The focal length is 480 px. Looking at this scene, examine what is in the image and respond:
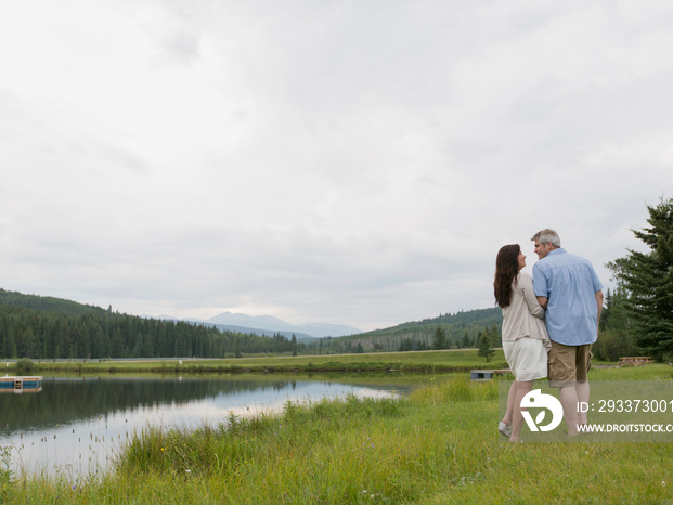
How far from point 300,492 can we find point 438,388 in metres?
11.2

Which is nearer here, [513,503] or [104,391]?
[513,503]

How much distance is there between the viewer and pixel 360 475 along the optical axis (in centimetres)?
453

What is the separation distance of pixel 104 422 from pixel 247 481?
18959mm

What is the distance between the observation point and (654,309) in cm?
1770

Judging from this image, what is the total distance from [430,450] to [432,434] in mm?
990

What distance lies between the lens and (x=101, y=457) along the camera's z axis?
37.4 ft

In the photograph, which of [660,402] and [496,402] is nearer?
[660,402]

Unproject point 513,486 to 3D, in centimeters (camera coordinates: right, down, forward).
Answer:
(133, 177, 366)

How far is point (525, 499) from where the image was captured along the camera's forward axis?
131 inches

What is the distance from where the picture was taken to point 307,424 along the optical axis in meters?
9.83

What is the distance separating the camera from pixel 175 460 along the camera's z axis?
780 cm

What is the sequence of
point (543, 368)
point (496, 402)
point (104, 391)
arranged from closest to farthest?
point (543, 368) → point (496, 402) → point (104, 391)

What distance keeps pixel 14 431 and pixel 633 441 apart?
70.2ft

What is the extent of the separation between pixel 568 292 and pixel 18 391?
4640 centimetres

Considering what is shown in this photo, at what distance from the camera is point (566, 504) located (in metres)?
3.12

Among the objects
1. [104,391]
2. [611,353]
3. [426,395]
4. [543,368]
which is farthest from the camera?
[611,353]

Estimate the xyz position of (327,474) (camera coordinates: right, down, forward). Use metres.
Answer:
(-0.09, 2.15, 4.64)

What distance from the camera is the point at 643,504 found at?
3010mm

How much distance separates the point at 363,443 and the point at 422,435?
997 millimetres

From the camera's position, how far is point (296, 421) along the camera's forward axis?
10.7m

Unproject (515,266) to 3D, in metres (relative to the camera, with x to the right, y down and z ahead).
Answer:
(2.05, 0.16, 5.55)

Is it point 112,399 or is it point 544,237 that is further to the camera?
point 112,399
